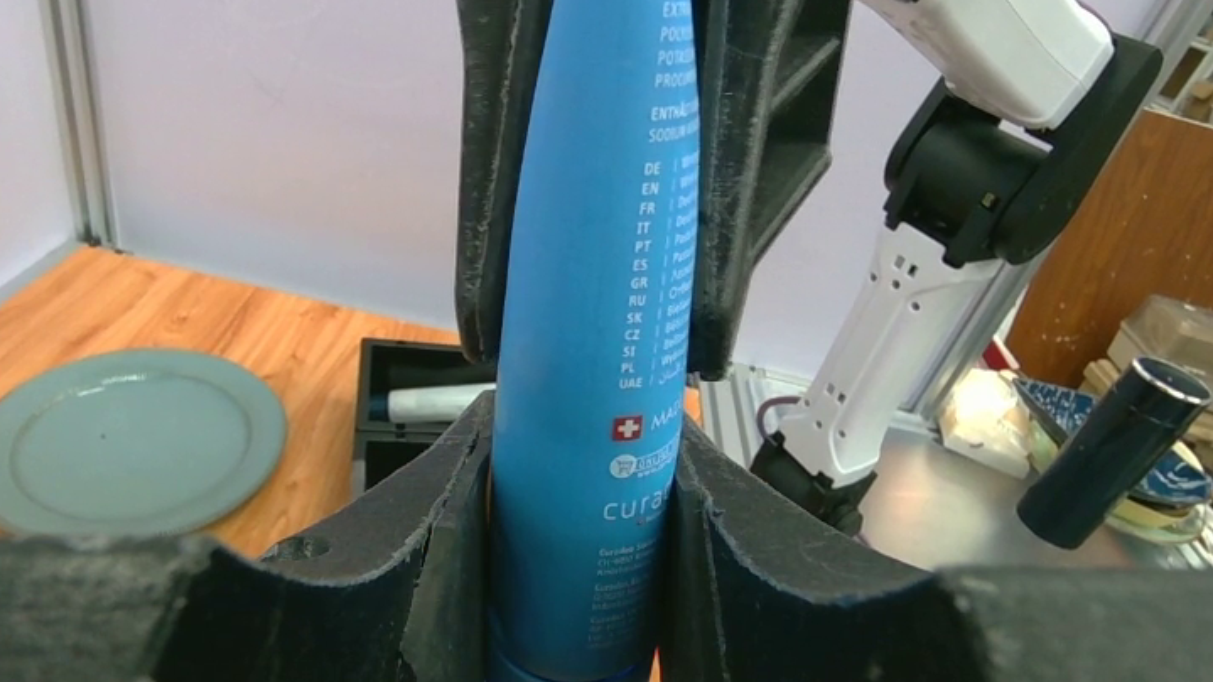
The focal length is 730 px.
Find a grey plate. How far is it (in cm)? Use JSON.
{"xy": [129, 444], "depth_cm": 58.2}
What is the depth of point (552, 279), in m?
0.087
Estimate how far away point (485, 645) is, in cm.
11.3
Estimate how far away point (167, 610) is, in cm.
3.5
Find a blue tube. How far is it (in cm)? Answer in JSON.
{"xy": [606, 211], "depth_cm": 8.3}
